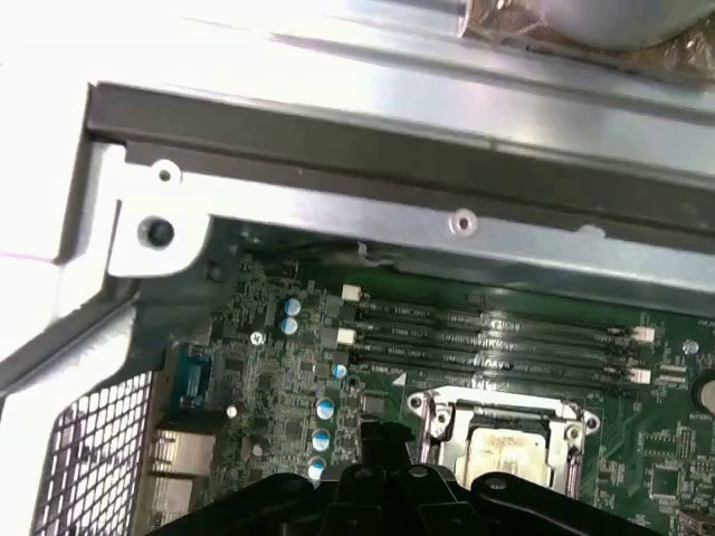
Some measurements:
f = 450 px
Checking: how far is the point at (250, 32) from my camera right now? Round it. 10 in or so.
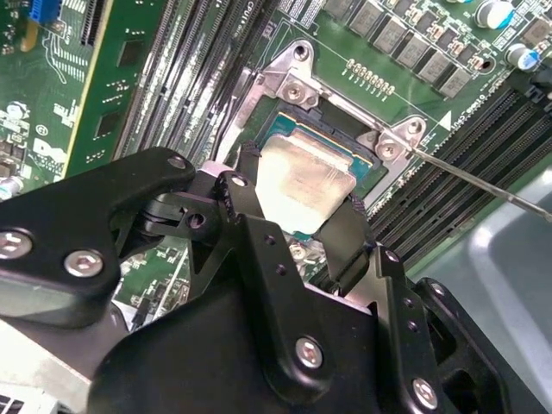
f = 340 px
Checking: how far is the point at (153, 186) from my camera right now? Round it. 3 in or so.
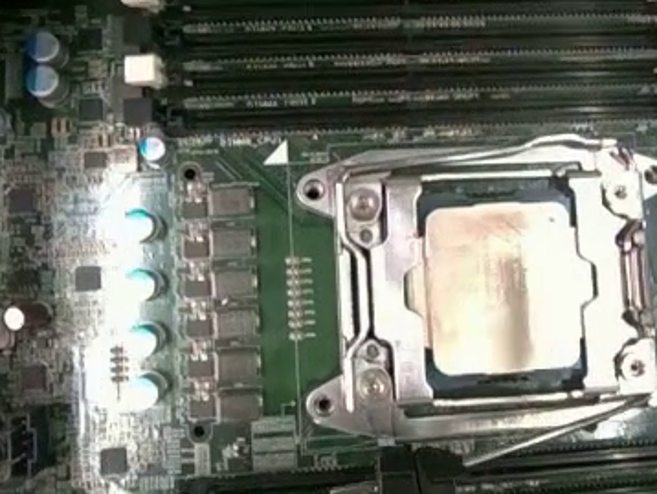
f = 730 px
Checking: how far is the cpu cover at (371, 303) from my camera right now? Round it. 7 in or so.
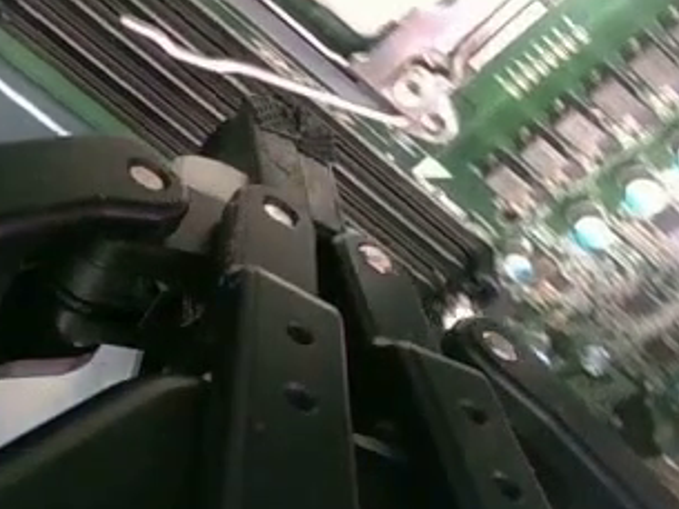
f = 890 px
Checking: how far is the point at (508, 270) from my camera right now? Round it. 9 in or so.
